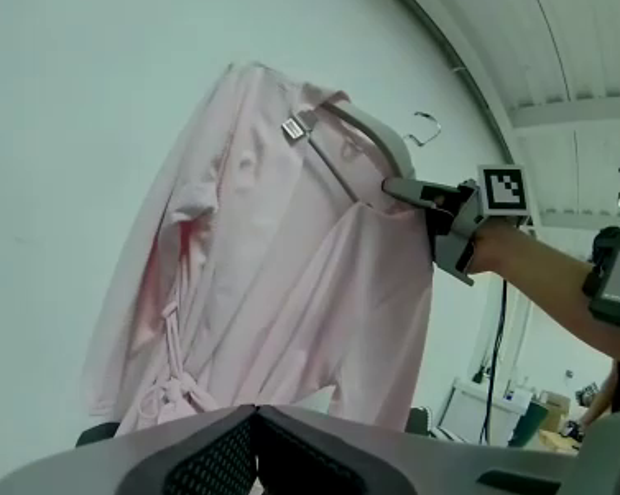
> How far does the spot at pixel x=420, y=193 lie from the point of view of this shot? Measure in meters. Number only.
0.347
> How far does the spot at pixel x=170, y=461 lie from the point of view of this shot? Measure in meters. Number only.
0.046
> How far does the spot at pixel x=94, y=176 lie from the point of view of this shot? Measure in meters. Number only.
0.375
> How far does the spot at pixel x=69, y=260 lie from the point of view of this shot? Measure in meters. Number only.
0.337
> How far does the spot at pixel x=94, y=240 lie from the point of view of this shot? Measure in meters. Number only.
0.373
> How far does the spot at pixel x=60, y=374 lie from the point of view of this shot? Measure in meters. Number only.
0.296
